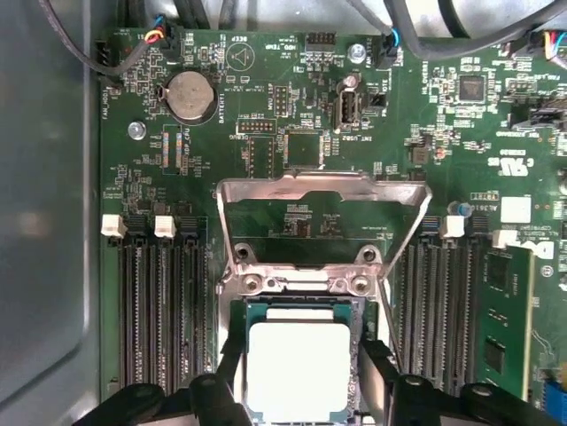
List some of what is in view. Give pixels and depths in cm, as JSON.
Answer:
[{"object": "coin battery", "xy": [187, 97], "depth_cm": 14.8}]

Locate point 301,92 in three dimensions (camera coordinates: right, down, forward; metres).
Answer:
(0.008, -0.055, 0.155)

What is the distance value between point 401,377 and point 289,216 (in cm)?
7.8

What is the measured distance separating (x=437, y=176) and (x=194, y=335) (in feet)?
0.427

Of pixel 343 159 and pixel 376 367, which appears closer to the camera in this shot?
pixel 376 367

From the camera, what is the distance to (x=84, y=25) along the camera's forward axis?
0.143 meters

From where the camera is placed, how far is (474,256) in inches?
6.05

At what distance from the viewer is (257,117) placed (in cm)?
15.5

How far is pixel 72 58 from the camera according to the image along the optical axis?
13.6 centimetres

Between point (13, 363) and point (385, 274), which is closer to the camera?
point (13, 363)

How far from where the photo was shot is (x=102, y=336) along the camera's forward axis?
6.14 inches

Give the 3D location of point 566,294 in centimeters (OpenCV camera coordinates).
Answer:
(13.2, 3.6, 16.1)

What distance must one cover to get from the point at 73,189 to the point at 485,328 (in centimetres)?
18.2

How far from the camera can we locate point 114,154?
15.4 centimetres

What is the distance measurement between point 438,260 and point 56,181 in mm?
159

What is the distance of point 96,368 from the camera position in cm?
15.6

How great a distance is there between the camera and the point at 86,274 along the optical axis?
0.148m
